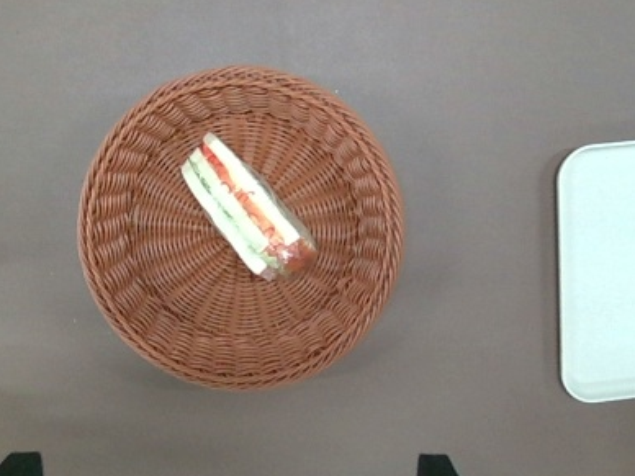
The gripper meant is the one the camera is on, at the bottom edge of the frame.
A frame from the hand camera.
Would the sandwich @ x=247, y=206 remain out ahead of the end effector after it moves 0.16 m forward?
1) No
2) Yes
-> 2) Yes
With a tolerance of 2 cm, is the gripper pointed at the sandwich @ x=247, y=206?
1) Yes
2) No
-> 2) No
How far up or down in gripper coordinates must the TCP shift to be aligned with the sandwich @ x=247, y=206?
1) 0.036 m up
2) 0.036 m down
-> 1) 0.036 m up
